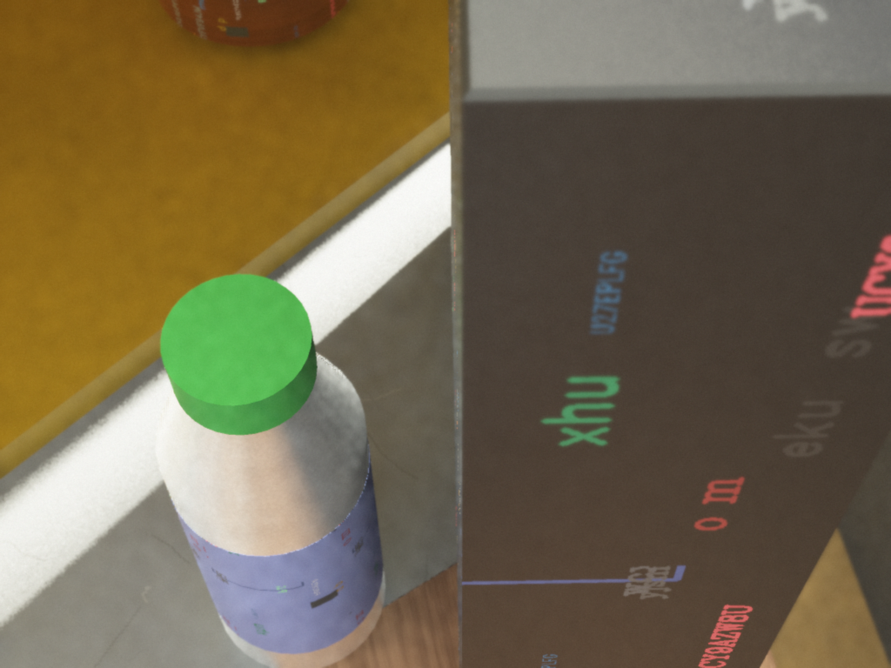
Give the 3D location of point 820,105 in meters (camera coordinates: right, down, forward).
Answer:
(0.033, -0.020, 0.133)

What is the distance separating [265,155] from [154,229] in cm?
4.3

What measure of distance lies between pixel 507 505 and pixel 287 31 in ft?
1.032

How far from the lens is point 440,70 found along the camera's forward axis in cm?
49.7

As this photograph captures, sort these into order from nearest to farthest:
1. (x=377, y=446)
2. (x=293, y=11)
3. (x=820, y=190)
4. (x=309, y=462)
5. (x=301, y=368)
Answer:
(x=820, y=190) < (x=301, y=368) < (x=309, y=462) < (x=377, y=446) < (x=293, y=11)

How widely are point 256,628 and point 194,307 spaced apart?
0.112m

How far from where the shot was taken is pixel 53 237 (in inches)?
18.32

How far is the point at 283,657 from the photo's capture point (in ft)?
1.315

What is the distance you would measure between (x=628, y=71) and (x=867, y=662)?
4.360ft

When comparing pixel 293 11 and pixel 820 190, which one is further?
pixel 293 11

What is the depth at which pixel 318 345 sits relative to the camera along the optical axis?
1.512ft

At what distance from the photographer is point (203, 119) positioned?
0.488 meters

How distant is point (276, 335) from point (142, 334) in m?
0.158

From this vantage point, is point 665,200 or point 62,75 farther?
point 62,75

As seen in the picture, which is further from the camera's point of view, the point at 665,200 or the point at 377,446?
the point at 377,446

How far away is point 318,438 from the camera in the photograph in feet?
1.045

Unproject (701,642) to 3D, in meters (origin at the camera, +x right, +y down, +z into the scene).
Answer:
(0.044, 0.053, 0.260)

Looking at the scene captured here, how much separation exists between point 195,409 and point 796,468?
139 millimetres

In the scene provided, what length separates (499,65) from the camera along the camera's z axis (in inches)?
5.23

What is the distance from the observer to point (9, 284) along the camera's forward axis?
18.00 inches

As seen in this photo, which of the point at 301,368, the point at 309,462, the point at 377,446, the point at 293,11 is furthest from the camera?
the point at 293,11

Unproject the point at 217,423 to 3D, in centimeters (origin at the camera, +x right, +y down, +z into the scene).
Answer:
(-4.5, 1.8, 30.0)

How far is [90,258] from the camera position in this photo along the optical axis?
46.1 cm
